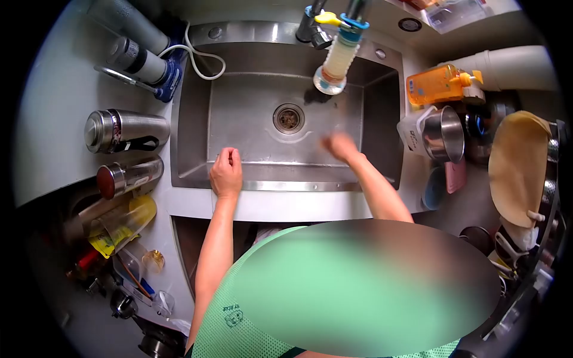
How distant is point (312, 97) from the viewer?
62.8cm

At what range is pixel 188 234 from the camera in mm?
613

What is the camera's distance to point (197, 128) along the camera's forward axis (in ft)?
1.829

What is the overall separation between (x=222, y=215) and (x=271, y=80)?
1.565 ft

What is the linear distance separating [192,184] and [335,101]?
55.8 cm

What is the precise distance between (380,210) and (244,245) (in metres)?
0.400

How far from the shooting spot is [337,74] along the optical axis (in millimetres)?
208

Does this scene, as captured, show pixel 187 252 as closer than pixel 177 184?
No

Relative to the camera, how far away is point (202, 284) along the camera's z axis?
0.864 feet

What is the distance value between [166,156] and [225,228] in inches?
9.65

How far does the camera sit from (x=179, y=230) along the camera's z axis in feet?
1.939

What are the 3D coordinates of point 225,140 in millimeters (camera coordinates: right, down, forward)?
(-232, -107, 604)

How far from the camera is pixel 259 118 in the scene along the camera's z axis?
61.5 cm

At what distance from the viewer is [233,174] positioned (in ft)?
1.262

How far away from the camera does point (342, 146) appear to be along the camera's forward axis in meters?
0.455

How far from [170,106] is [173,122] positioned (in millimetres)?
45

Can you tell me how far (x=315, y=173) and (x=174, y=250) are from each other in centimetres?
51.8

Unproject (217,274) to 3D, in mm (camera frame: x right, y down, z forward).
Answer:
(-143, 195, 287)

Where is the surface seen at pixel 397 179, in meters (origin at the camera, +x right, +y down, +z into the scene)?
(0.322, 0.025, 0.501)
